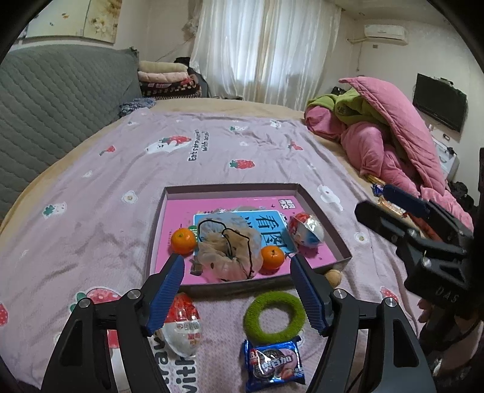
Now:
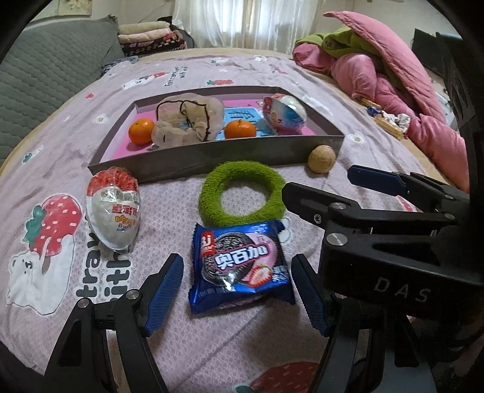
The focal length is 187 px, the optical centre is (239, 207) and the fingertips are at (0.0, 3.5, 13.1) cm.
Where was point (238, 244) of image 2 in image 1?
[274, 356]
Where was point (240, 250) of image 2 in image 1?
[276, 359]
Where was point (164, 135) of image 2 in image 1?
[212, 263]
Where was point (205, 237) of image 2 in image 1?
[253, 352]
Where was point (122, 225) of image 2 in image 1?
[194, 345]
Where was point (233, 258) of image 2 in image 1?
[271, 364]
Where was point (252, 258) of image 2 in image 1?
[282, 364]
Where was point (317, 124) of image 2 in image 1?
[331, 237]
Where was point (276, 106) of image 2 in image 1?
[301, 229]
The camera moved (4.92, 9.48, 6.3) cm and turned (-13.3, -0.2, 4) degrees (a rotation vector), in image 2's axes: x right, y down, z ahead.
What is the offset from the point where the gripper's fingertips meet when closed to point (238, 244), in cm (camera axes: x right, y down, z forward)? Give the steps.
In image 1: (274, 356)
Lens distortion: too large to triangulate
Depth by eye ≈ 12.2 cm
Right of the camera = (x - centre x) · depth / focal length = (238 - 239) · 12.2 / 187 = -0.1 cm
Down from the camera = (y - centre y) · depth / focal length = (244 - 207) · 12.2 / 187 = 2.4 cm
Offset = (right, down, depth) - fingertips = (-0.1, 2.4, 12.2) - (0.0, 3.5, 13.1) = (-0.1, -1.1, -0.9) cm
If I closed now, would that point be between the fingertips? maybe
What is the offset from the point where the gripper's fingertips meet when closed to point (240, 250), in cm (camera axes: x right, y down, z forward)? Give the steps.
In image 1: (276, 359)
Lens distortion: too large to triangulate
Depth by eye ≈ 11.9 cm
Right of the camera = (x - centre x) · depth / focal length = (240 - 239) · 11.9 / 187 = 0.1 cm
Down from the camera = (y - centre y) · depth / focal length = (250 - 207) · 11.9 / 187 = 2.7 cm
Offset = (right, down, depth) - fingertips = (0.1, 2.7, 11.9) - (0.0, 3.5, 13.1) = (0.1, -0.8, -1.2) cm
If I closed now, would that point be between the fingertips? yes
